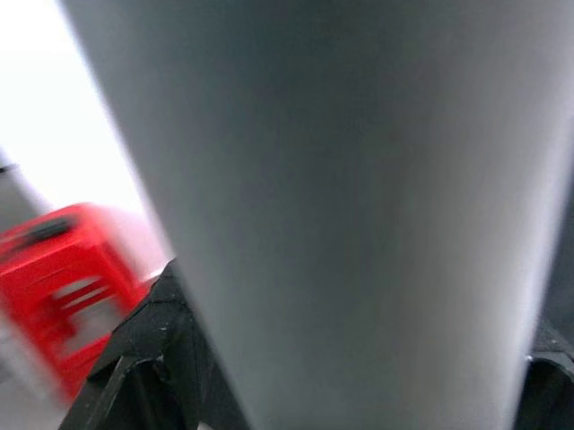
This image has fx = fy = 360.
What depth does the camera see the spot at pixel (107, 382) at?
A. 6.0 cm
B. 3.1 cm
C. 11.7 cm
A
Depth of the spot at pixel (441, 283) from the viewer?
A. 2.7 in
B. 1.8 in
B
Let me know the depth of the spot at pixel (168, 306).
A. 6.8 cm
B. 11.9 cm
A
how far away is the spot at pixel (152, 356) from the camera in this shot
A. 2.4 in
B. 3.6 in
A
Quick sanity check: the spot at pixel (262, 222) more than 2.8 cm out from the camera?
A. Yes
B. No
A
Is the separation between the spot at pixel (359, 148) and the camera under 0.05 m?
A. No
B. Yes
B
